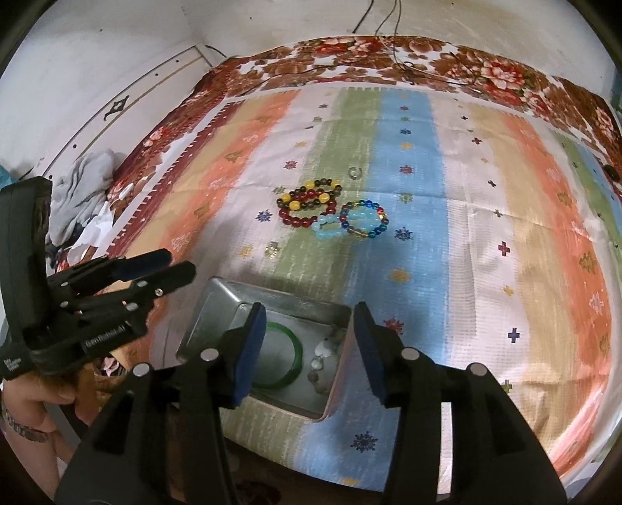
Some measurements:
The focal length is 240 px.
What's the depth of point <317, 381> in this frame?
The depth is 0.204 m.
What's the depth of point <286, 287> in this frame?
The depth is 0.271 m.
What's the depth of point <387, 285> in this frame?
The depth is 0.247 m.
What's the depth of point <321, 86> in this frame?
The depth is 0.558 m.
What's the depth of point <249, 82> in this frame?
The depth is 0.706 m.
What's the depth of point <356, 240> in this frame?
The depth is 0.286 m.
